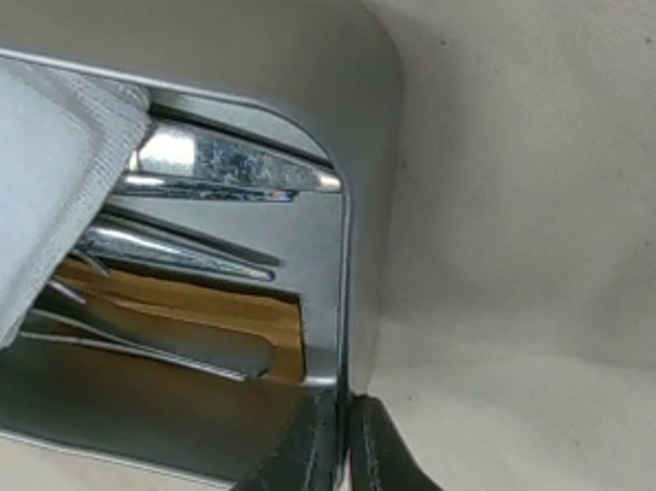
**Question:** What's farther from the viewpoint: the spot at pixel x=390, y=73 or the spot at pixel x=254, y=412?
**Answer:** the spot at pixel x=254, y=412

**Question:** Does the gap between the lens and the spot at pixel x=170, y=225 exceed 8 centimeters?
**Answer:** yes

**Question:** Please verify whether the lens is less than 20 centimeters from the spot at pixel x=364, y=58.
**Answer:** yes

